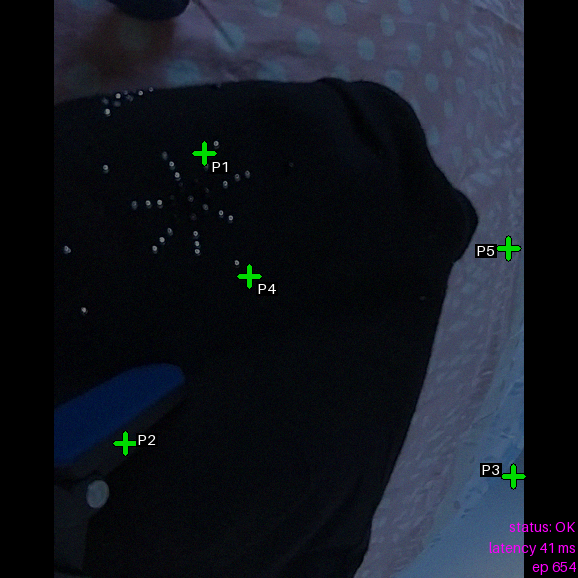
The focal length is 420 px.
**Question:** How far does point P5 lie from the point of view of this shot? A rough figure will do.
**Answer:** Approximately 0.33 m

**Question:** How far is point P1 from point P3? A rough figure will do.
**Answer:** Approximately 2.02 m

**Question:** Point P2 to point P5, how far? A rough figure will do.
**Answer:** Approximately 0.34 m

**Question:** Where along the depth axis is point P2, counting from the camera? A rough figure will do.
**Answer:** Approximately 0.09 m

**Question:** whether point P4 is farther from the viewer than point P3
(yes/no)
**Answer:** No

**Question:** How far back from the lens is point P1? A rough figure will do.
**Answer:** Approximately 0.10 m

